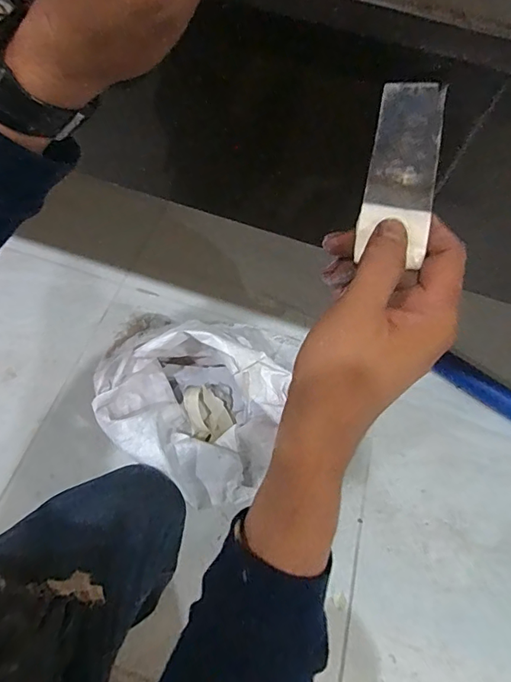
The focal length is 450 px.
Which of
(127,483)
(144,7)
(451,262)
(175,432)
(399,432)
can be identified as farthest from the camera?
(399,432)

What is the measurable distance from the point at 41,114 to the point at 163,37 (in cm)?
8.1

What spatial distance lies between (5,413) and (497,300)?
3.544 ft

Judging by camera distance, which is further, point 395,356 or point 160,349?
point 160,349

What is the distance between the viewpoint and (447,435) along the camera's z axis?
947 millimetres

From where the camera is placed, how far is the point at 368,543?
0.86 metres

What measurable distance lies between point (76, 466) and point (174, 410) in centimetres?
25.0

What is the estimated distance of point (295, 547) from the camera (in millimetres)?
254

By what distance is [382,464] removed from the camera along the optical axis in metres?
0.92

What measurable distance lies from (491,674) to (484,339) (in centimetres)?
59.9

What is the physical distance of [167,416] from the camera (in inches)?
28.75

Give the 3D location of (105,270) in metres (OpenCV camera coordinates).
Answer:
(-0.348, -0.169, 1.027)

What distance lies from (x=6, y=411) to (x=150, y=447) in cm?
37.6

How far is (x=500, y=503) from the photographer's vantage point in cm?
90.8

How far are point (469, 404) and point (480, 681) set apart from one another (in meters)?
0.43

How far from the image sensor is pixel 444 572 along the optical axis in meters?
0.85

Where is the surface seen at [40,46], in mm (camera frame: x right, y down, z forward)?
(-97, -132, 182)

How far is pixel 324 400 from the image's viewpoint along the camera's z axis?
0.795ft

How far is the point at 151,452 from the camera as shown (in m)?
0.67

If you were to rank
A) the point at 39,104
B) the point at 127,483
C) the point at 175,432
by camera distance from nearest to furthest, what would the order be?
1. the point at 39,104
2. the point at 127,483
3. the point at 175,432

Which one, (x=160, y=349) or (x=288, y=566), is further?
(x=160, y=349)

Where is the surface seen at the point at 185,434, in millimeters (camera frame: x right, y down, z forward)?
(-115, 144, 771)

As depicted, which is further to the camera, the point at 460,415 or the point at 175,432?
the point at 460,415
